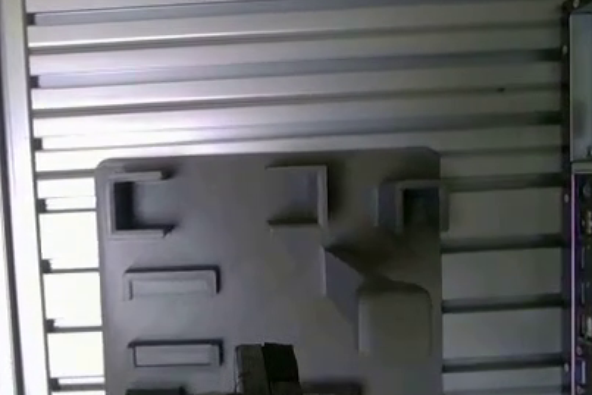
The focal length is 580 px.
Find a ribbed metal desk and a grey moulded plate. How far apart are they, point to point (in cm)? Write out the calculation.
Ribbed metal desk: pixel (260, 28), depth ≈ 36.5 cm
Grey moulded plate: pixel (260, 248), depth ≈ 36.7 cm
Offset in the image plane ≈ 13.9 cm
Depth offset = 36.7 - 36.5 = 0.2 cm
Distance = √(offset in the image plane² + depth offset²) = √(13.9² + 0.2²) = 13.9 cm
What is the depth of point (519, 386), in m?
0.377
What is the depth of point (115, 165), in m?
0.369
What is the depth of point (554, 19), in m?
0.361
